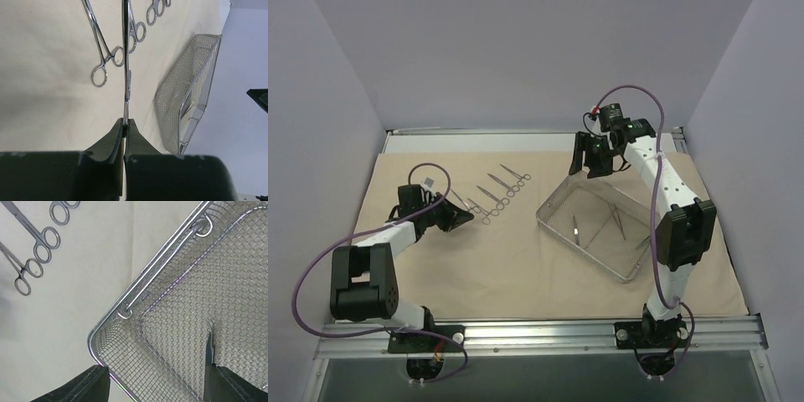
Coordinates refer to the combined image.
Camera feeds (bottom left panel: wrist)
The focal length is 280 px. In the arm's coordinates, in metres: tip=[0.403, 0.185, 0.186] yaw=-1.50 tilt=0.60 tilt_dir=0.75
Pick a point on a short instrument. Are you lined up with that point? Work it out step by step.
Short instrument: pixel (208, 362)
Where the gripper would land if lowered straight down: (222, 288)
Offset right in the picture ~ -0.006 m
Offset up in the picture ~ -0.089 m
Picture right, in the arm's axes = (cos(yaw), sin(yaw)) = (cos(-1.50), sin(-1.50)) = (0.071, -0.997)
Picture up, in the arm's axes = (-sin(yaw), cos(yaw)) = (0.997, 0.071)
Move = offset right * picture right + offset up * picture up = -0.006 * (0.071, -0.997) + (-0.089) * (0.997, 0.071) = (-0.089, 0.000) m
Goal = tip + move = (0.403, 0.185) + (-0.089, 0.000) = (0.314, 0.185) m
Length of the move = sqrt((-0.089)**2 + 0.000**2) = 0.089 m
Lined up (within 0.02 m)? 0.089 >= 0.02, so no
